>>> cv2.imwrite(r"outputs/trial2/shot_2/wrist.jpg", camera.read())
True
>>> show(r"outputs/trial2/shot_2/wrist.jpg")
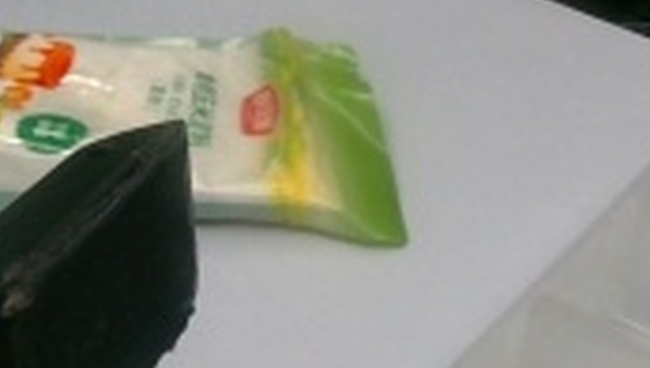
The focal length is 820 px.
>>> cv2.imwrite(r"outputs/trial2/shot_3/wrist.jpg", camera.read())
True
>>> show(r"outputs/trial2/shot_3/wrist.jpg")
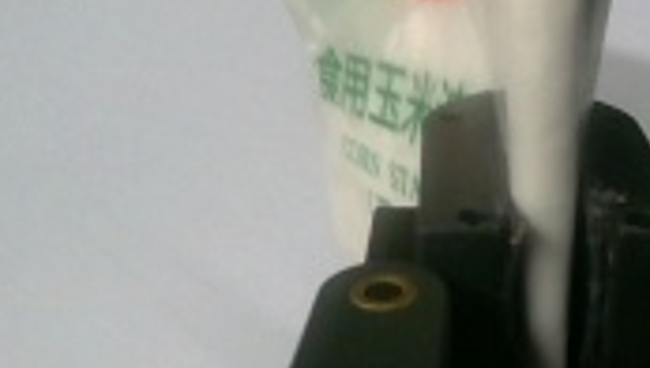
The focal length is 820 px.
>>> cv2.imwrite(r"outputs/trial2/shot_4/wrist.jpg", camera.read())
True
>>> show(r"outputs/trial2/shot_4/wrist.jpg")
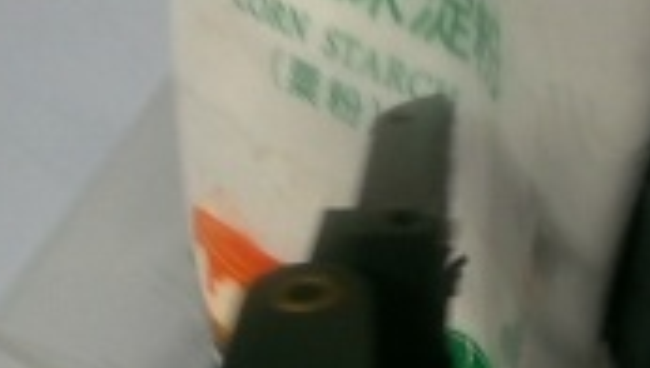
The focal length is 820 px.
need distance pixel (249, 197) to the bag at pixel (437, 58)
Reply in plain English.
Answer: Around 58 millimetres.
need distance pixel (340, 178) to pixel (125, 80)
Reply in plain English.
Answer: approx 187 millimetres
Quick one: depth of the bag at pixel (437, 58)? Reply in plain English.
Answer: Close to 96 millimetres.
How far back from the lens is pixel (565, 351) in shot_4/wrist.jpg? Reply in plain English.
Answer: Approximately 91 millimetres.
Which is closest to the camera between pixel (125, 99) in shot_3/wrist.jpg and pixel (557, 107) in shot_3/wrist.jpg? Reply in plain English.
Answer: pixel (557, 107) in shot_3/wrist.jpg
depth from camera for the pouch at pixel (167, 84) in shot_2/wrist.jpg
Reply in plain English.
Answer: The camera is 386 millimetres from the pouch at pixel (167, 84) in shot_2/wrist.jpg.
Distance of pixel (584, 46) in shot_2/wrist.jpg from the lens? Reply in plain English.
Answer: Depth: 507 millimetres.
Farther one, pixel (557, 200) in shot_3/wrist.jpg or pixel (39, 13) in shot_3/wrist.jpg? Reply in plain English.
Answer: Pixel (39, 13) in shot_3/wrist.jpg, it's more distant.
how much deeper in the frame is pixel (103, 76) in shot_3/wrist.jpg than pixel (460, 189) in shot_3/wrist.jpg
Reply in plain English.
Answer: 366 millimetres, approximately.
